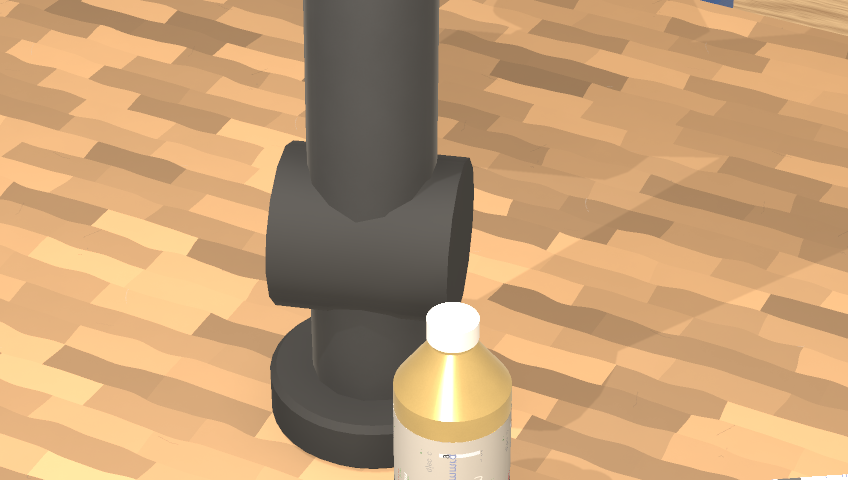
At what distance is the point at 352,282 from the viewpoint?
55.42 inches

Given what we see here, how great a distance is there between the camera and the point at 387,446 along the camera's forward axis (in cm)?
146.2

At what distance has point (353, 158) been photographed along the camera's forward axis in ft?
4.51

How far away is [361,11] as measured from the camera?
4.342 ft

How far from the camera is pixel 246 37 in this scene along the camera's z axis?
188.7 cm

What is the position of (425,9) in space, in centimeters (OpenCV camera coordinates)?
(0.1, -12.9, 134.0)

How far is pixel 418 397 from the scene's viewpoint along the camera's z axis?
1353 millimetres

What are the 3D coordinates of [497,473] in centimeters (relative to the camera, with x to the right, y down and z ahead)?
(4.3, 13.5, 138.6)

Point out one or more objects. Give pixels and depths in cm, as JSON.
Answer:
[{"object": "bottle", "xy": [452, 404], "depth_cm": 134.7}]

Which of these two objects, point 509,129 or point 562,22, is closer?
point 509,129

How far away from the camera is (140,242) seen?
1668mm

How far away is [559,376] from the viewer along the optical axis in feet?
5.08

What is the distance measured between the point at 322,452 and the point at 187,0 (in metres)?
0.58

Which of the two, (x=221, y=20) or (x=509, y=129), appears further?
(x=221, y=20)

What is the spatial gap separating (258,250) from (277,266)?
250 mm

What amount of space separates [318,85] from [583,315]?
0.32m

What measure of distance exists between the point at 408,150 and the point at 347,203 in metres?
0.05

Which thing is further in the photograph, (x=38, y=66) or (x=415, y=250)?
(x=38, y=66)
